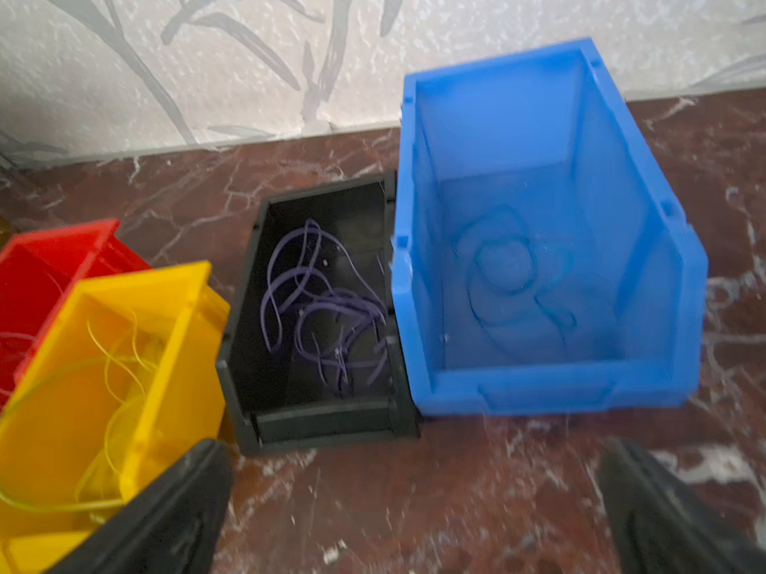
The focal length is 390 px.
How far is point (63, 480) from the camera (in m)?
0.280
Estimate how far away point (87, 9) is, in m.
0.471
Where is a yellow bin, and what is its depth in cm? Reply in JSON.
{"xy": [117, 399], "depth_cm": 32.2}
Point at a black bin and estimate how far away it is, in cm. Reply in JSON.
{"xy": [287, 413], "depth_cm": 25.4}
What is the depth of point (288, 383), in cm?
31.3
